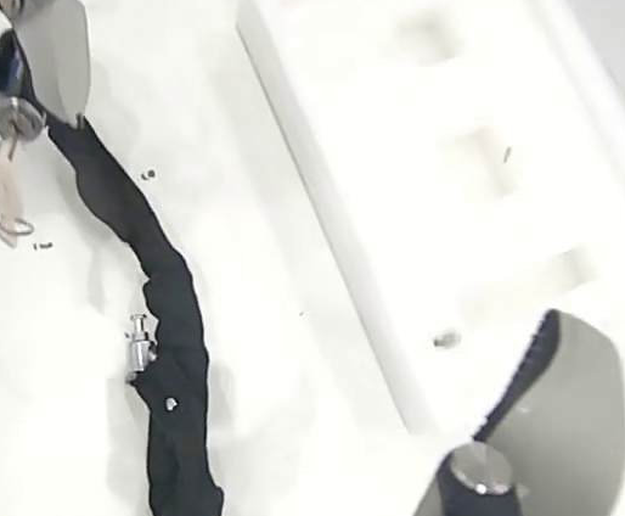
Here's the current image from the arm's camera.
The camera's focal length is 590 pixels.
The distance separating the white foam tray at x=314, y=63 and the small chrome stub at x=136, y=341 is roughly 210 millimetres.
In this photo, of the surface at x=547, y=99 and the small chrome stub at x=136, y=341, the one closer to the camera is the small chrome stub at x=136, y=341.
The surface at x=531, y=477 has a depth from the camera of 90 millimetres.
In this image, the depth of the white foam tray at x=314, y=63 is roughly 385 millimetres.
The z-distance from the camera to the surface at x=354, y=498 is 361 millimetres.
